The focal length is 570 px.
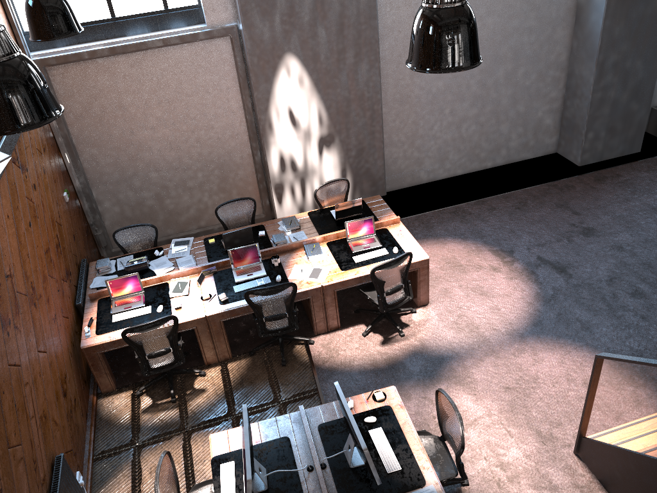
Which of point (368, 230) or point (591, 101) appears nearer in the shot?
point (368, 230)

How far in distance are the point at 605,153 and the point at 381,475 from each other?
7861 millimetres

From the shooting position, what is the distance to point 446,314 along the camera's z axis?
7.13 m

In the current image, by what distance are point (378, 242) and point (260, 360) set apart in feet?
6.81

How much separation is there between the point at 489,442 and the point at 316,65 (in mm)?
5422

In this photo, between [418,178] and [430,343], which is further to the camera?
[418,178]

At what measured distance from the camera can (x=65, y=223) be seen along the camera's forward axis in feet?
23.8

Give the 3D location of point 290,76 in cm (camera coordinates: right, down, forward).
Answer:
(-54, -240, 804)

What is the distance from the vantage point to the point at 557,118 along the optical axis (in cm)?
1013

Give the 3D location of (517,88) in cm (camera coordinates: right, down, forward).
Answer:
(318, -266, 957)

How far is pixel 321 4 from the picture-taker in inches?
301

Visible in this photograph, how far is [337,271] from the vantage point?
22.5 ft

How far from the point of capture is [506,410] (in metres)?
5.83

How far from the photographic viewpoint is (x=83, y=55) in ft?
24.3

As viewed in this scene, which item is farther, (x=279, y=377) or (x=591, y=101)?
(x=591, y=101)

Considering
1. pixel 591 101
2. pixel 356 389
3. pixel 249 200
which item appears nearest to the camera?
pixel 356 389

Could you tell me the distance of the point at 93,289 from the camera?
23.1 feet

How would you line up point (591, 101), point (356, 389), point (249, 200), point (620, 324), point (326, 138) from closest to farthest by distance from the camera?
1. point (356, 389)
2. point (620, 324)
3. point (249, 200)
4. point (326, 138)
5. point (591, 101)

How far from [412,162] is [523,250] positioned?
2.60 meters

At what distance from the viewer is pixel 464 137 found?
978cm

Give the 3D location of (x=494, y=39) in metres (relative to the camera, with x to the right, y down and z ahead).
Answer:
(2.62, -3.27, 8.99)

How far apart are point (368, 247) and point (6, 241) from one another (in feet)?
13.1

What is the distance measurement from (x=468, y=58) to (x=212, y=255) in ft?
16.3
